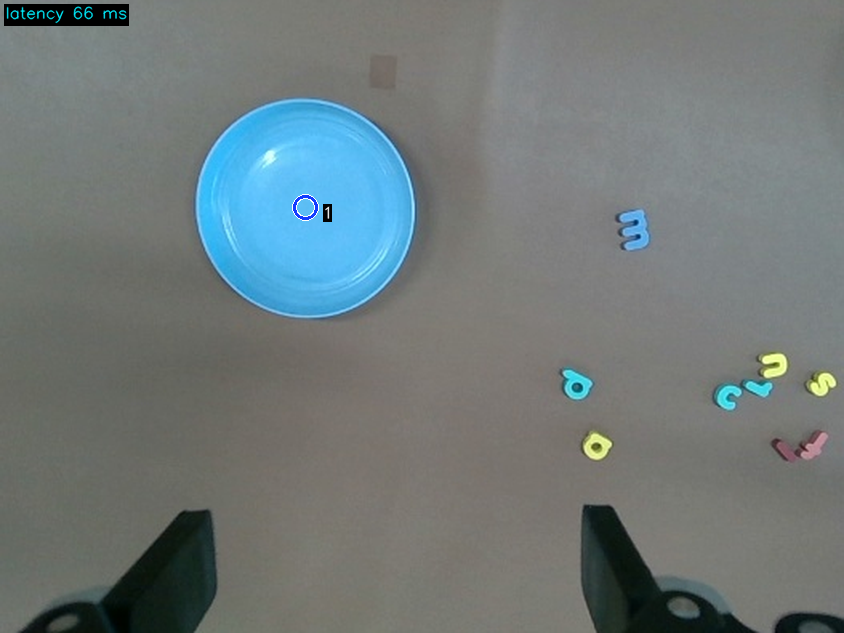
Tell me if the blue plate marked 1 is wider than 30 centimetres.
No.
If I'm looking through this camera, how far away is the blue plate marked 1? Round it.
58 centimetres.
